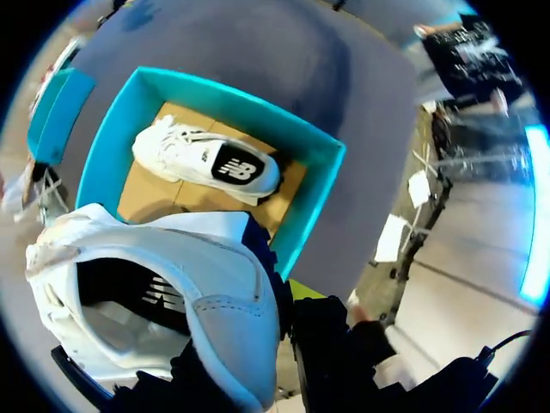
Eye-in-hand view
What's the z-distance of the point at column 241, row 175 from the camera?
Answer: 229 mm
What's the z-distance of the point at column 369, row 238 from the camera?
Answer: 382 mm
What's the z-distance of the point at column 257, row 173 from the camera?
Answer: 226 mm
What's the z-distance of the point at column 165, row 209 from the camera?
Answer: 322 mm
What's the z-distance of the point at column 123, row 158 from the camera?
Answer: 269 mm
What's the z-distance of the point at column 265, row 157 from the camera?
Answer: 231 mm
